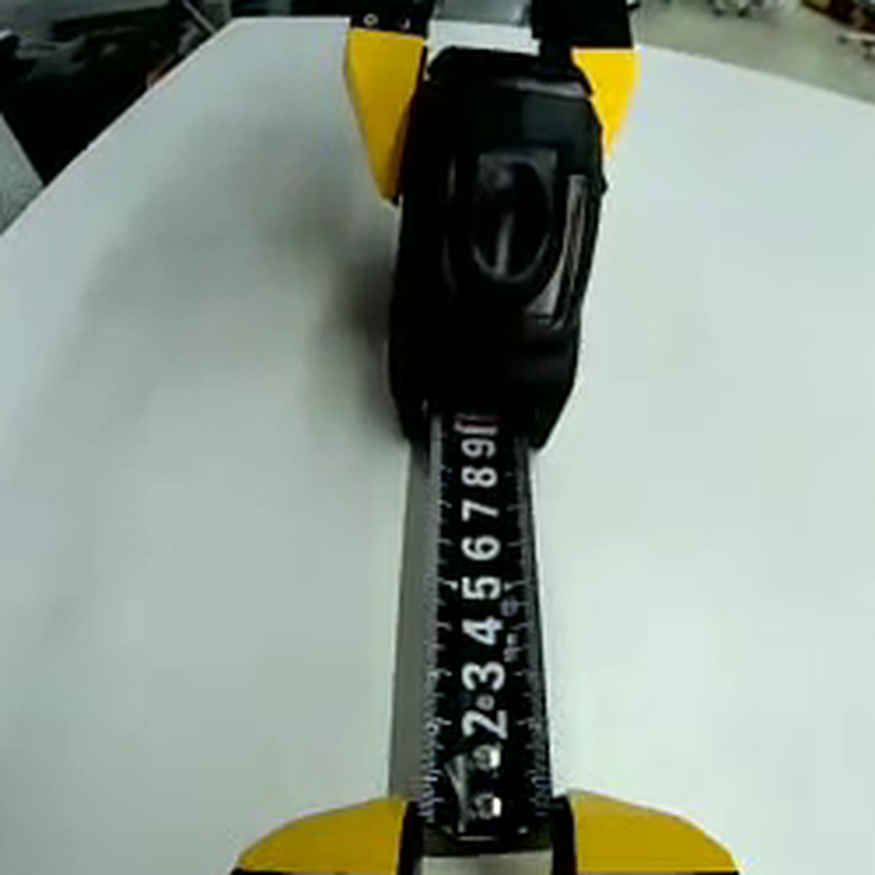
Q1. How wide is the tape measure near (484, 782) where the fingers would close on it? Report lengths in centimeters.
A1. 2.1 centimeters

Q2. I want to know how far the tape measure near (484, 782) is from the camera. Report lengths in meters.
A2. 0.118 meters

